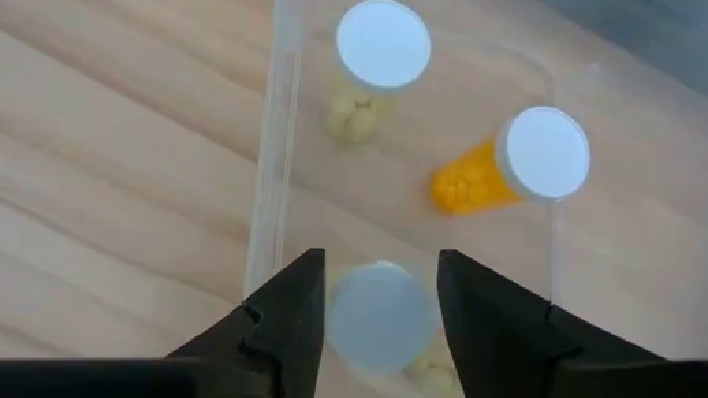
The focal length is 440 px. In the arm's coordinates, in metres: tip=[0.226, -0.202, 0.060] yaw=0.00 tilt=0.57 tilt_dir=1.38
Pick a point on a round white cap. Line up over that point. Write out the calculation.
Round white cap: pixel (380, 312)
Spot straight below the gripper: (387, 265)
Offset right in the image ~ -0.003 m
Offset up in the image ~ -0.010 m
Image right, in the arm's axes = (cos(yaw), sin(yaw)) = (cos(0.00), sin(0.00)) = (1.000, 0.000)
Image up, in the arm's axes = (-sin(yaw), cos(yaw)) = (0.000, 1.000)
Move = offset right * image right + offset up * image up = -0.003 * (1.000, 0.000) + (-0.010) * (0.000, 1.000) = (-0.003, -0.010) m
Goal = tip + move = (0.226, -0.202) + (-0.003, -0.010) = (0.223, -0.212) m
Length of the move = sqrt((-0.003)**2 + (-0.010)**2) = 0.010 m
Already lined up (within 0.02 m)? 0.010 < 0.02, so yes
